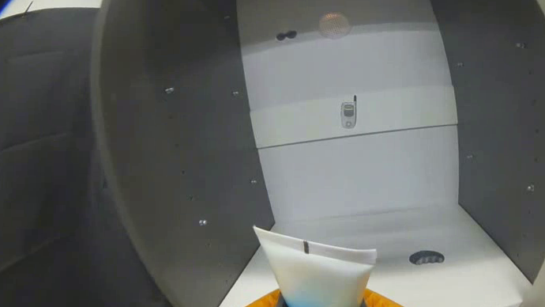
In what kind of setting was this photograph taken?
It was taken in an enclosed, box-like space with pale panels and dark grey side walls.

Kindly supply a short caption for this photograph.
White tube before illustrated pale panels

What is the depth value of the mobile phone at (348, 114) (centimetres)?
39.2 cm

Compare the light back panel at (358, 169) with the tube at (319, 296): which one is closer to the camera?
the tube

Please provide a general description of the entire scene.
A white tube with a flat sealed end stands at the bottom of the view, near orange parts that appear to belong to the gripper. Beyond it are pale panels bearing small pictures, including one that resembles a mobile phone with an antenna. Dark grey walls flank the panels, and dark material is visible at the far left.

